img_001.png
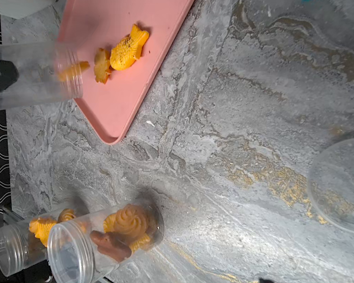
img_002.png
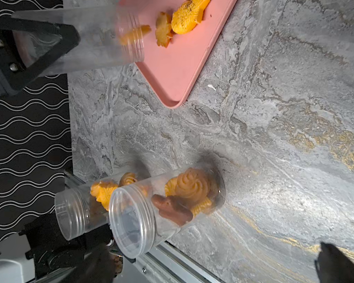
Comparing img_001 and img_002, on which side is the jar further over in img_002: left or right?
right
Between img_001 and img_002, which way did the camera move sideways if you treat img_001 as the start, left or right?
left
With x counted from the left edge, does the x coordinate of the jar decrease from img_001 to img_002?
no
